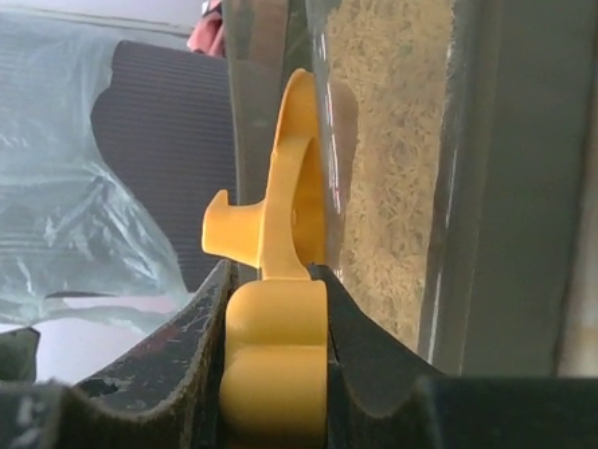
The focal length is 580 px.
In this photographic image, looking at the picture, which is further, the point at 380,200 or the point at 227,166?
the point at 227,166

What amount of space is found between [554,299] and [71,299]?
0.355 metres

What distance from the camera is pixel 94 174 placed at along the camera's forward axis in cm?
41.0

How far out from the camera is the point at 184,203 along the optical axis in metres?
0.445

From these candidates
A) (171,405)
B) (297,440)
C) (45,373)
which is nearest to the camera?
(171,405)

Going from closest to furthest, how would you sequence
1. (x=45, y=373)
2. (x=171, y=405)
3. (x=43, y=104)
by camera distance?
(x=171, y=405) → (x=43, y=104) → (x=45, y=373)

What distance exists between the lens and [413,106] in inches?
11.81

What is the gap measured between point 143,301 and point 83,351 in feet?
1.788

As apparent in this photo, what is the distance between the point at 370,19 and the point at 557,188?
0.628 ft

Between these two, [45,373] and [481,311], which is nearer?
[481,311]

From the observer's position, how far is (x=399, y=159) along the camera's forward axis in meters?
0.309

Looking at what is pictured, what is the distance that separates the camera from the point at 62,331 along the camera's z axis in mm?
921

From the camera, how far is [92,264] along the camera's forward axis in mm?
431

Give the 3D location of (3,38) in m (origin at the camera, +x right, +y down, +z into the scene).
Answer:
(-0.220, -0.138, 0.421)

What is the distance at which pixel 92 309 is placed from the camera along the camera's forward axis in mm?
445

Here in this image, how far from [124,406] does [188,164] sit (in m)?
0.389

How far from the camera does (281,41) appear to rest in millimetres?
369

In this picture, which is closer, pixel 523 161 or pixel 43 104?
pixel 523 161

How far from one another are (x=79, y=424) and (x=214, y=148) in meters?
0.429

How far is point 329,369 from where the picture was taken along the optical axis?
9.4 cm

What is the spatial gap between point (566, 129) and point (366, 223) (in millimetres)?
157

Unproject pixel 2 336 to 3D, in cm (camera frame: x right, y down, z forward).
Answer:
(-24.9, 9.4, 48.9)

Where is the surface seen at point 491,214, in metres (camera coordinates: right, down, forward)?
(0.058, -0.003, 0.175)
